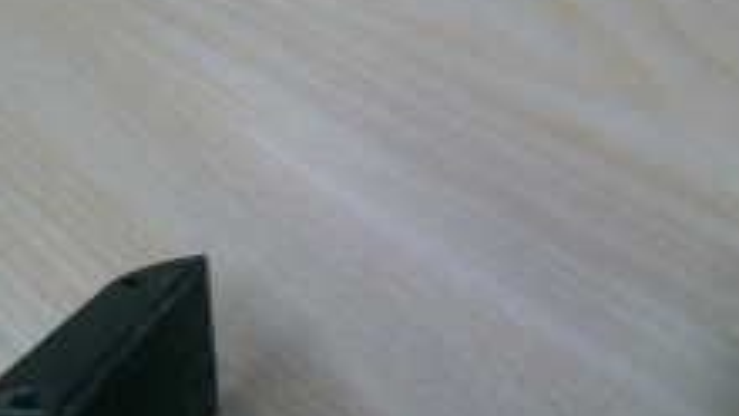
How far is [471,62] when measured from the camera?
134mm

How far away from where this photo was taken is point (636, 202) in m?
0.12

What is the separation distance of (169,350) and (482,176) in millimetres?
62

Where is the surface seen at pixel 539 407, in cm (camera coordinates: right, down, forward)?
(2.4, 2.8, 10.0)

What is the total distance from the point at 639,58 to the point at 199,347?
0.310 feet

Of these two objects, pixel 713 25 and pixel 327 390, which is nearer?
pixel 327 390

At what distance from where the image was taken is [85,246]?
11.9 cm

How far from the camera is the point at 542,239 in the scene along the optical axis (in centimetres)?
11.4

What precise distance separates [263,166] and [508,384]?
5.4cm

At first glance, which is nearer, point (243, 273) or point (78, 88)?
point (243, 273)

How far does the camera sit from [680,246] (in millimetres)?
112

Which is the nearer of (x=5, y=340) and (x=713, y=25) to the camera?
(x=5, y=340)

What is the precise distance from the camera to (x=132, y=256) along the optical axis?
0.385 feet

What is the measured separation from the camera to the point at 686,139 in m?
0.12

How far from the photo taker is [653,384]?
10.0 centimetres

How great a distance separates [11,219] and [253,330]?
4.6cm

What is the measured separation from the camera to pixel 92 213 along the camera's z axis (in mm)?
122

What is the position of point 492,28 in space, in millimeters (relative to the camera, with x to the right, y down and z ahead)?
(23, -34, 138)

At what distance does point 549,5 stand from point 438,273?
62mm

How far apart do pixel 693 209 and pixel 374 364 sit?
57 mm

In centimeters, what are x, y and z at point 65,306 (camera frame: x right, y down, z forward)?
(-4.6, 1.5, 11.4)
